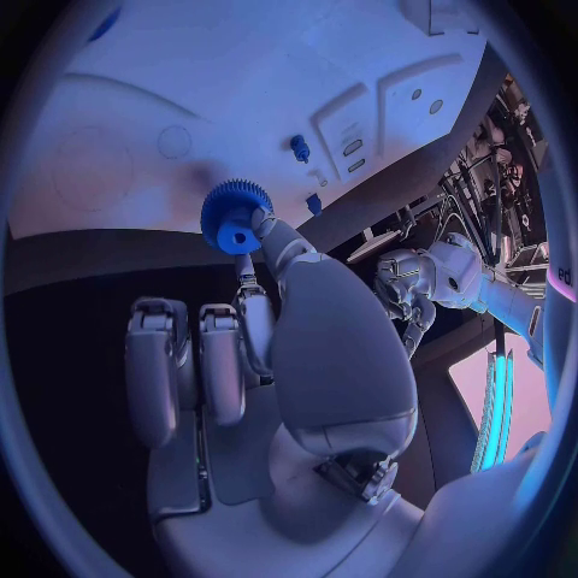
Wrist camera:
Work out how far point (206, 263) is from the camera's viewpoint. (in centimeters) Reply in plain English.
Answer:
The image puts point (206, 263) at a depth of 27.3 cm.
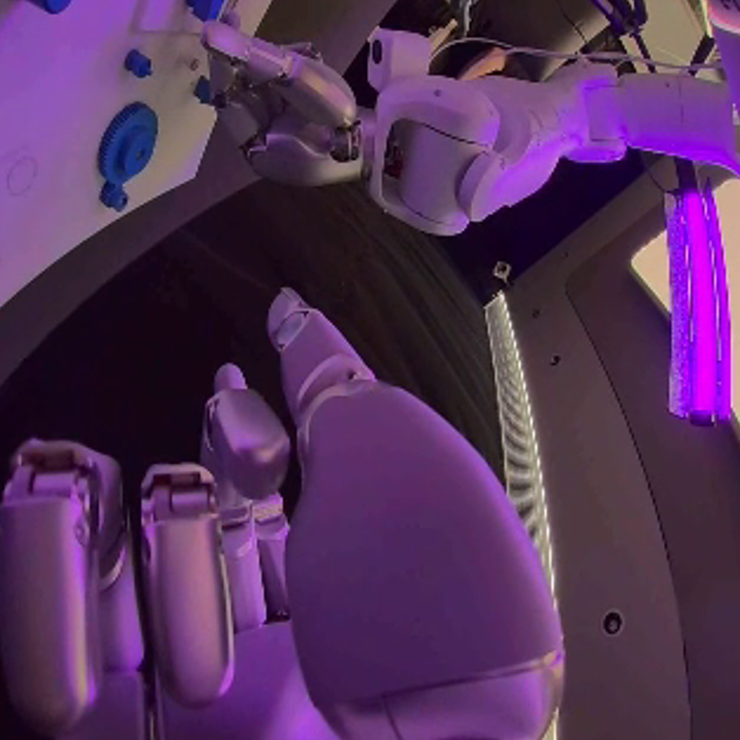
Work out how far point (484, 269) is from the camera's viewpoint. (in centimeters) Reply in plain English.
Answer:
The image puts point (484, 269) at a depth of 278.4 cm.
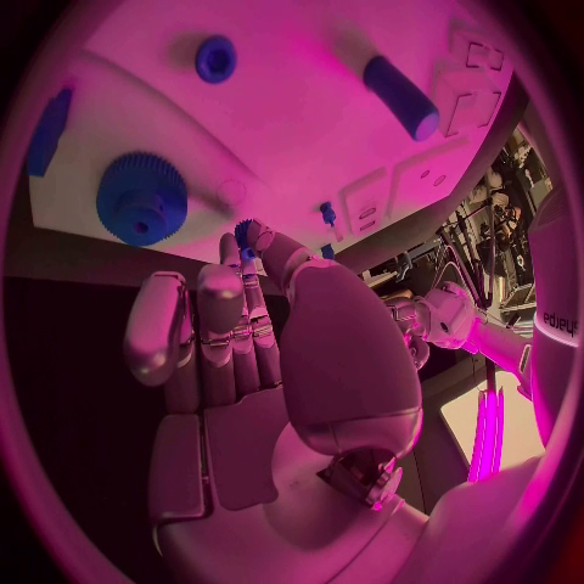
Work out how far point (291, 151) is from the camera's viewpoint. (in centimeters) Reply in plain English.
Answer:
The image puts point (291, 151) at a depth of 8.7 cm.
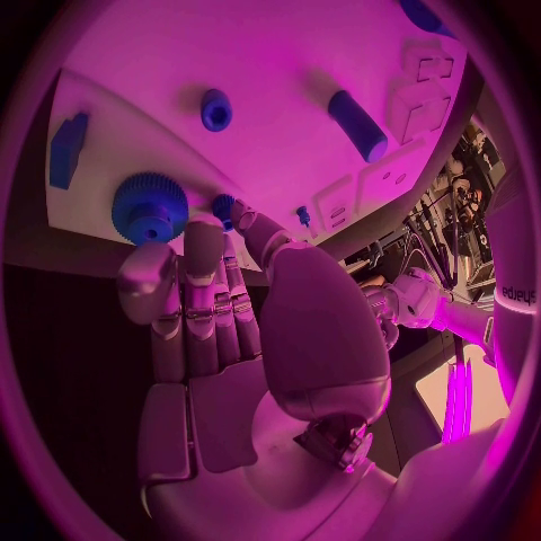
Work out how far the blue gear near (148, 207) is from the camera's viewpoint. (in centimeters) Reply in plain English.
Answer:
The image puts the blue gear near (148, 207) at a depth of 7.8 cm.
